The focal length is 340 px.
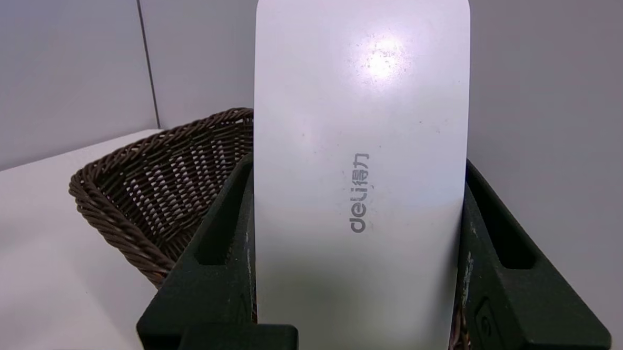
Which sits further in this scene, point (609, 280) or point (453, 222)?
point (609, 280)

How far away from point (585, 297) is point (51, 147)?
0.631 m

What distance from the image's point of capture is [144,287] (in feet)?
1.037

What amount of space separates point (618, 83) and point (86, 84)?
0.583 meters

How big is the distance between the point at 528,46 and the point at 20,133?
575 mm

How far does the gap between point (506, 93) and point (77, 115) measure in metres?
0.543

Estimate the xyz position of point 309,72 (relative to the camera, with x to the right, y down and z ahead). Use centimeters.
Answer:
(0.0, -3.1, 10.3)

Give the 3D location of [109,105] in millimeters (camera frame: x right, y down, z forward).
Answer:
(-307, -106, 526)

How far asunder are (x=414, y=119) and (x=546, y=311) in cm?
5.9

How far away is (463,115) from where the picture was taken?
102 mm

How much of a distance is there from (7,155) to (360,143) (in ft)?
1.756

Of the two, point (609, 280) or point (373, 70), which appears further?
point (609, 280)

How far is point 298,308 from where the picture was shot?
110mm

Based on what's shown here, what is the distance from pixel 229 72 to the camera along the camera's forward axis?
0.455 metres

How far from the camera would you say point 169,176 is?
1.204 feet

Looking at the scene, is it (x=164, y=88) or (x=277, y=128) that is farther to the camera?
(x=164, y=88)

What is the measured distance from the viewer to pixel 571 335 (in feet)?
0.218

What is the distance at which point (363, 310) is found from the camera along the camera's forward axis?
4.27 inches

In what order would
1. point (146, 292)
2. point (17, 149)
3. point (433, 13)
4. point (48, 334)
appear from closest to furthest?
1. point (433, 13)
2. point (48, 334)
3. point (146, 292)
4. point (17, 149)

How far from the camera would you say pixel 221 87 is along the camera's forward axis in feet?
1.550

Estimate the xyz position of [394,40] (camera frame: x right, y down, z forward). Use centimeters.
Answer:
(2.5, -4.0, 10.2)

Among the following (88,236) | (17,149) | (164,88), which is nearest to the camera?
(88,236)

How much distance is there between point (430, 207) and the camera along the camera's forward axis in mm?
105
